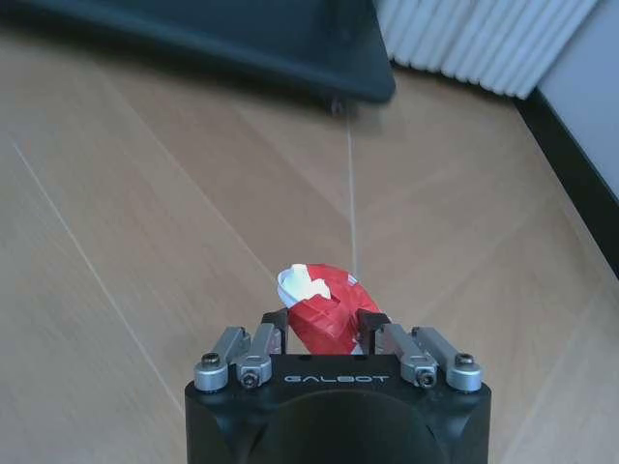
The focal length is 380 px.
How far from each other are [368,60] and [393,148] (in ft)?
0.462

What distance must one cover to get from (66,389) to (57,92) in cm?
36.4

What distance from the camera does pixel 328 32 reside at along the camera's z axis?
59.5 centimetres

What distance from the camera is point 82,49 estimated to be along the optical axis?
520 millimetres

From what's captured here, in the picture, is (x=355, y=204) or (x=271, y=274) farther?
(x=355, y=204)

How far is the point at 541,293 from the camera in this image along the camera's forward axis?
50.1cm

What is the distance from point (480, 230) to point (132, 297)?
1.536ft

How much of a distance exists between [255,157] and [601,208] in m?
0.578

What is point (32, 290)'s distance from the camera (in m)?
0.310

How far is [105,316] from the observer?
12.41 inches

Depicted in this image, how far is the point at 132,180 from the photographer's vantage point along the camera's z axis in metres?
0.411

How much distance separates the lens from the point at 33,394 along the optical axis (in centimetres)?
26.7

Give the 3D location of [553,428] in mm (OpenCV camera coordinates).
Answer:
(248, 191, 374)

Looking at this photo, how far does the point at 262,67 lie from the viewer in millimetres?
512

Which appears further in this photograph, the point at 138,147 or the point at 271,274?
the point at 138,147

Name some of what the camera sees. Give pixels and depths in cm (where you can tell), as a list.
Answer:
- wad (322, 307)
- floor (145, 221): 38.4 cm

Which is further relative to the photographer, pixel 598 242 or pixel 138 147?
pixel 598 242

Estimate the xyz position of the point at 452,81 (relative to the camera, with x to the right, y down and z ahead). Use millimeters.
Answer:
(340, -358, 864)
